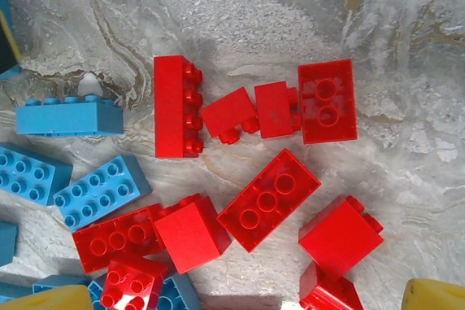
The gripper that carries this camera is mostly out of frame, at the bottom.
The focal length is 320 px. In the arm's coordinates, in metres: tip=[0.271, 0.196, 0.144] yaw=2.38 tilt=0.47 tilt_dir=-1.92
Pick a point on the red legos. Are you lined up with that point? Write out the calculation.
Red legos: pixel (267, 199)
Where the gripper would land: (283, 224)
Gap right in the image ≈ -0.008 m
Gap up in the image ≈ 0.019 m
Image right, in the arm's axes = (cos(yaw), sin(yaw)) = (cos(2.38), sin(2.38)) = (-0.724, 0.690)
Image up, in the arm's axes = (-sin(yaw), cos(yaw)) = (-0.690, -0.724)
Move = gap right × image right + gap up × image up = -0.008 × (-0.724, 0.690) + 0.019 × (-0.690, -0.724) = (-0.007, -0.019) m
Goal = tip + move = (0.271, 0.196) + (-0.007, -0.019) = (0.264, 0.177) m
Distance to move = √((-0.007)² + (-0.019)²) = 0.02025 m
Lined up (within 0.02 m)? 0.02025 ≥ 0.02, so no
